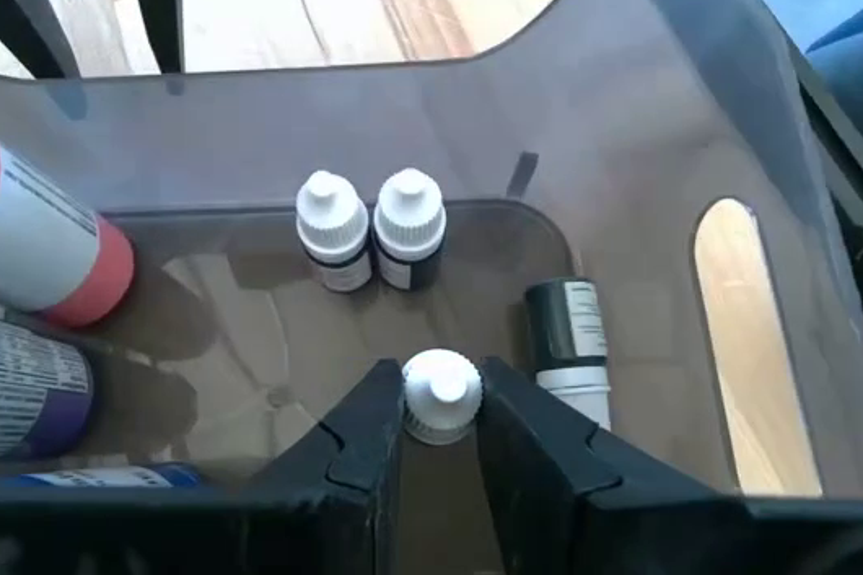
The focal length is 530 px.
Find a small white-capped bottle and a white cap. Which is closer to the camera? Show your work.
Small white-capped bottle: at (331, 209), depth ≈ 11.8 cm
White cap: at (440, 373), depth ≈ 9.3 cm
Depths: 9.3 < 11.8
Closer: white cap
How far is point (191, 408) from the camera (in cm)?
14.5
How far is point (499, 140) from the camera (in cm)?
16.9
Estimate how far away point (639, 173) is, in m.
0.162
